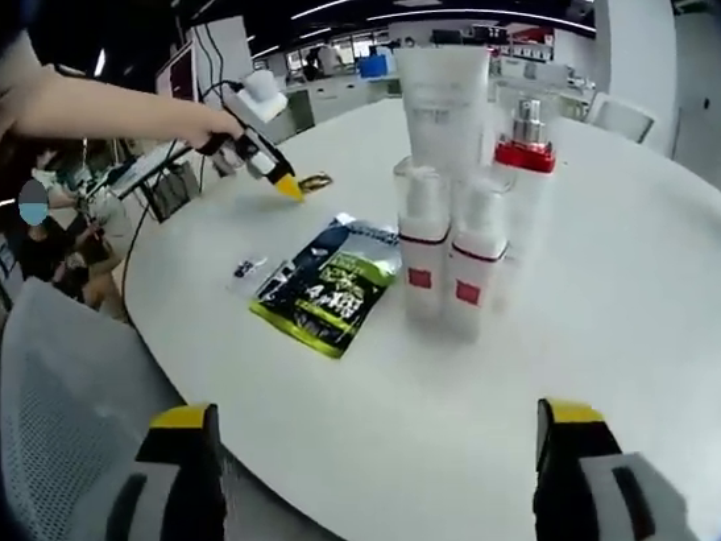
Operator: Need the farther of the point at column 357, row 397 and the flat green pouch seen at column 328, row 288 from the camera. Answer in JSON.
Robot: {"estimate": "flat green pouch seen at column 328, row 288"}
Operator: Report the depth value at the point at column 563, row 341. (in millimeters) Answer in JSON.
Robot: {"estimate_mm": 168}
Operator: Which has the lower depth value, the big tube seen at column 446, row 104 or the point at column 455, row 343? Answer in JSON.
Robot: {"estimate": "big tube seen at column 446, row 104"}
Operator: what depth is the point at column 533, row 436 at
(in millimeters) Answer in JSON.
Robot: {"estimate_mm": 127}
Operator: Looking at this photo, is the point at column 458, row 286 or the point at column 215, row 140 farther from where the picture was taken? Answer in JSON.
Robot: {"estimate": "point at column 215, row 140"}
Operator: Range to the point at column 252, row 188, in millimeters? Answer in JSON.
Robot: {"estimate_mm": 496}
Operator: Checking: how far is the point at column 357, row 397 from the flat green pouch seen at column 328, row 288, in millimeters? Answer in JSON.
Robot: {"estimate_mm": 107}
